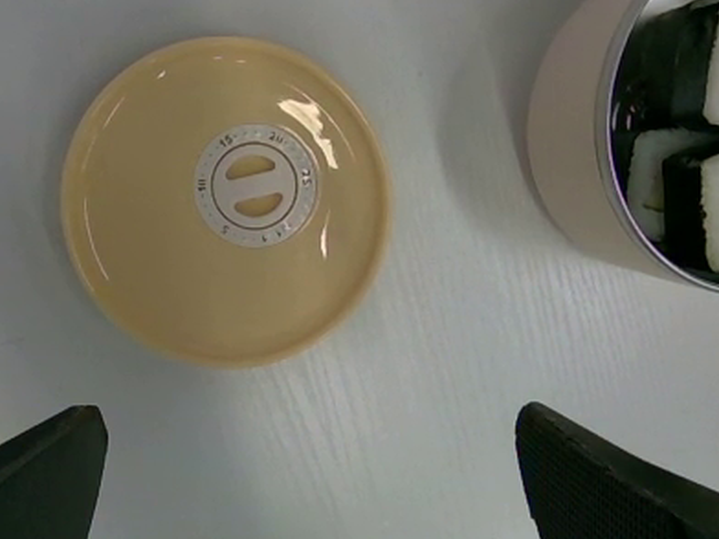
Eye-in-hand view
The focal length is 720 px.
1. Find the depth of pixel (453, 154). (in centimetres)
28
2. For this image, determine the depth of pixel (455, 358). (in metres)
0.29
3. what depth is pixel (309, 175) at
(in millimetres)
259
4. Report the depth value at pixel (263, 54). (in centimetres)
25
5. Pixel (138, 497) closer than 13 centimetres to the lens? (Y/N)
N.
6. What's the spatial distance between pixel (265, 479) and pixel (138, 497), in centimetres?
5
